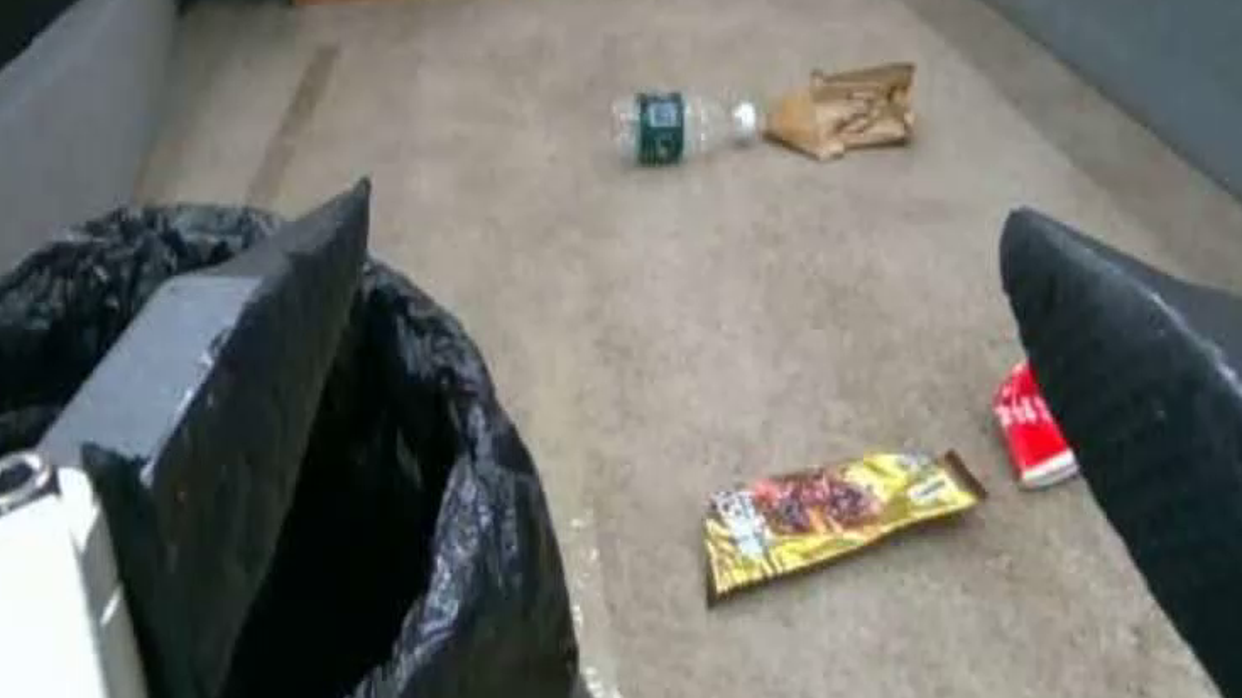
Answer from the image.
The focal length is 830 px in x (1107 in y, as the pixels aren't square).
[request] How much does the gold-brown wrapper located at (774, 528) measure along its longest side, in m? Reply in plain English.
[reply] Taking its longest dimension, the gold-brown wrapper located at (774, 528) measures about 0.196 m.
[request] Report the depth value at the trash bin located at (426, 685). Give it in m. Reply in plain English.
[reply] Relative to the camera, the trash bin located at (426, 685) sits at a depth of 0.197 m.
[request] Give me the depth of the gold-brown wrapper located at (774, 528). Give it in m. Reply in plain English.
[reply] Relative to the camera, the gold-brown wrapper located at (774, 528) sits at a depth of 0.583 m.
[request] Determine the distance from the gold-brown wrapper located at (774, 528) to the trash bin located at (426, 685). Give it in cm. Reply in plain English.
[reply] The distance from the gold-brown wrapper located at (774, 528) to the trash bin located at (426, 685) is 42.2 cm.
